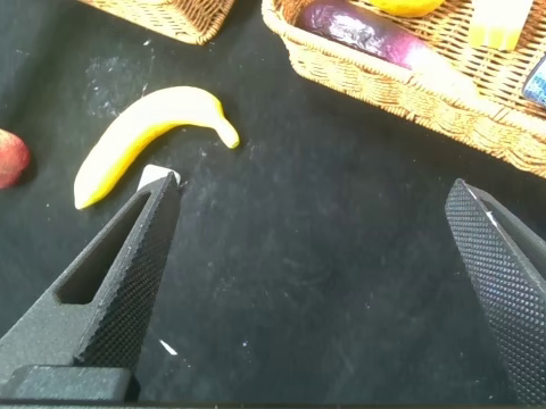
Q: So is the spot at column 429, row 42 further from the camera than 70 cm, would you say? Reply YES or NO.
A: NO
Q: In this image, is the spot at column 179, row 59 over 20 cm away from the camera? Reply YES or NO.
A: YES
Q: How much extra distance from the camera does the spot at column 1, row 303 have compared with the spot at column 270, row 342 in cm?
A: It's 12.2 cm deeper.
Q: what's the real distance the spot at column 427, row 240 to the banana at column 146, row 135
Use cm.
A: Approximately 27.2 cm.
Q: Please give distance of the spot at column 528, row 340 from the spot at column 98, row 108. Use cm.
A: About 45.3 cm.
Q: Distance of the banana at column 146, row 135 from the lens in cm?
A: 36.5 cm from the camera.
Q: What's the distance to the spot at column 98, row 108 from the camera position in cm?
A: I'd estimate 42.6 cm.
